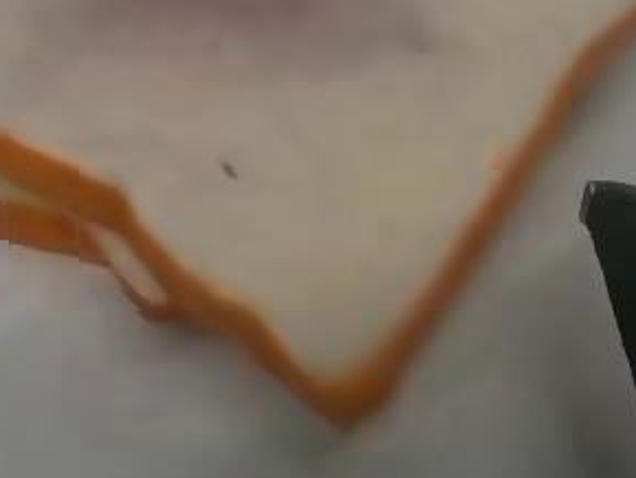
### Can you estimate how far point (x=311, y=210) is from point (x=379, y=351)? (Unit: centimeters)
Estimated: 2.0 cm.

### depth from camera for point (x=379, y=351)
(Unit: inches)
Approximately 4.1 in.

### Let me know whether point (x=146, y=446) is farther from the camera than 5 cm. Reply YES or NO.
YES

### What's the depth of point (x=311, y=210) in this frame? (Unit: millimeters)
112 mm.

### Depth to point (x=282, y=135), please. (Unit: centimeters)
Around 11.8 cm.

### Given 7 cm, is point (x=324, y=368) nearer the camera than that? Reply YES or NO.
NO

